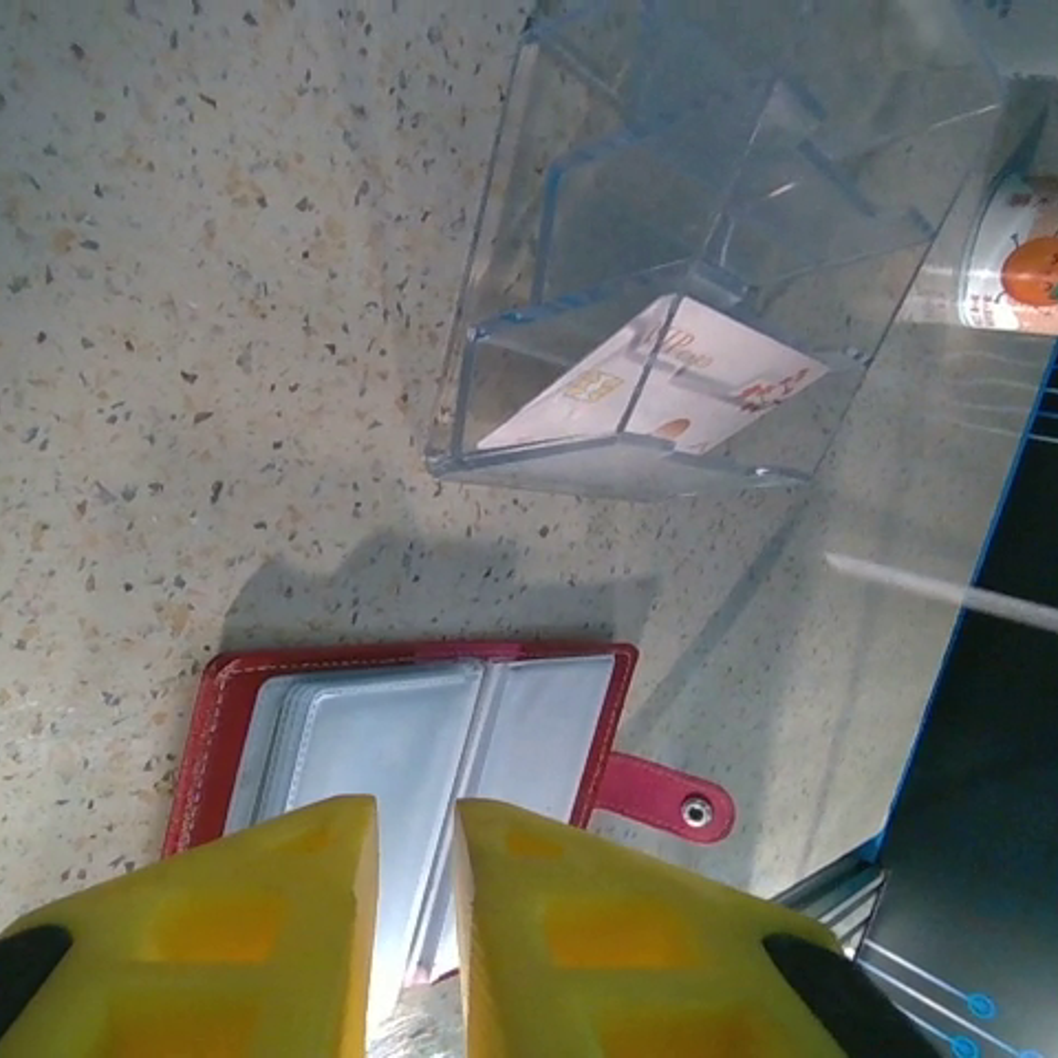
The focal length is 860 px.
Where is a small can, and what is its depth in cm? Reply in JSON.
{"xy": [1032, 254], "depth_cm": 38.9}
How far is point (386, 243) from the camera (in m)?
0.169
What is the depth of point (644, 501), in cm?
26.1
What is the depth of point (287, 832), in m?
0.080
